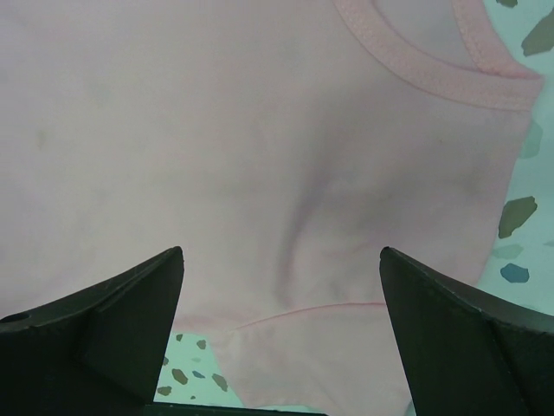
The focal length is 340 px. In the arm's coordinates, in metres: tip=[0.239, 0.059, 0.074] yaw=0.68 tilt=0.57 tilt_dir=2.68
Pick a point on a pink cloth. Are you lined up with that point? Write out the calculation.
Pink cloth: at (281, 139)
Where the gripper would land: (310, 205)
Gap right in the picture ~ -0.017 m
Gap up in the picture ~ 0.039 m
Picture right, in the arm's axes = (cos(yaw), sin(yaw)) = (cos(0.68), sin(0.68)) = (0.778, 0.629)
Picture up, in the arm's axes = (-sin(yaw), cos(yaw)) = (-0.629, 0.778)
Move = gap right * picture right + gap up * picture up = -0.017 * (0.778, 0.629) + 0.039 * (-0.629, 0.778) = (-0.038, 0.020) m
New position = tip + move = (0.239, 0.059) + (-0.038, 0.020) = (0.201, 0.079) m
Distance to move = sqrt((-0.038)**2 + 0.020**2) = 0.043 m
Lined up (within 0.02 m)? 0.043 >= 0.02, so no
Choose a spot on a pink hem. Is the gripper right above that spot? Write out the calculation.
Pink hem: at (505, 86)
Where the gripper would land: (310, 205)
Gap right in the picture ~ 0.093 m
Gap up in the picture ~ 0.069 m
Picture right, in the arm's axes = (cos(yaw), sin(yaw)) = (cos(0.68), sin(0.68)) = (0.778, 0.629)
Picture up, in the arm's axes = (-sin(yaw), cos(yaw)) = (-0.629, 0.778)
Move = gap right * picture right + gap up * picture up = 0.093 * (0.778, 0.629) + 0.069 * (-0.629, 0.778) = (0.029, 0.112) m
New position = tip + move = (0.239, 0.059) + (0.029, 0.112) = (0.268, 0.171) m
Distance to move = sqrt(0.029**2 + 0.112**2) = 0.116 m
Lined up (within 0.02 m)? 0.116 >= 0.02, so no
